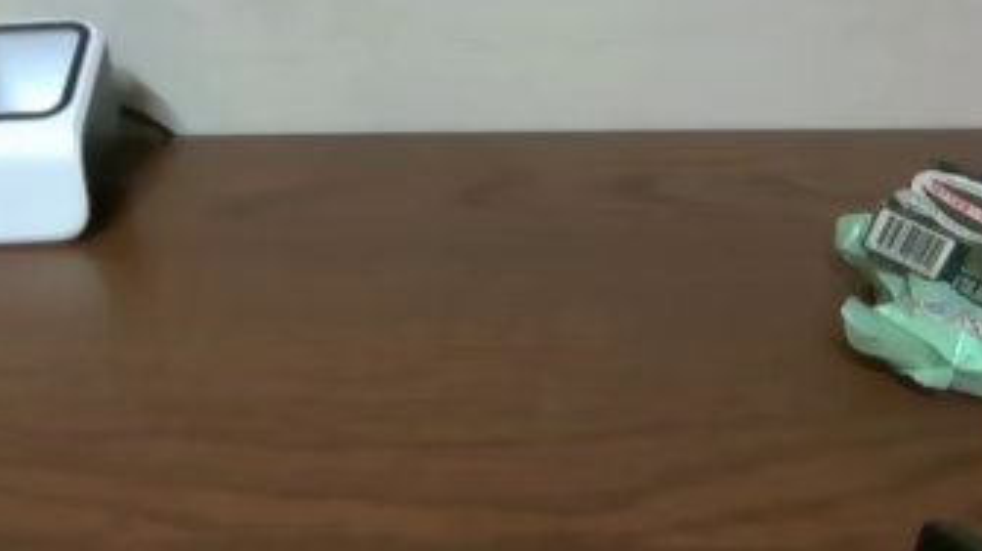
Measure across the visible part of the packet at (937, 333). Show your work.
Physical size ≈ 3.9 cm
Edges: (907, 377), (960, 301)
Size in pixels = √((960 − 907)² + (377 − 301)²) = 93 px
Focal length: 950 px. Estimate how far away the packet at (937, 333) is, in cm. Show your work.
Depth = focal length × physical size / size in pixels = 950 × 3.9 / 93 = 39.8 cm
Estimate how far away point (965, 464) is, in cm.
34.8
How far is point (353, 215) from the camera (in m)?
0.526
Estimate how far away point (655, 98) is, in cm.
60.6
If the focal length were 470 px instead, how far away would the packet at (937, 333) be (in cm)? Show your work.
Depth = focal length × physical size / size in pixels = 470 × 3.9 / 93 = 19.7 cm
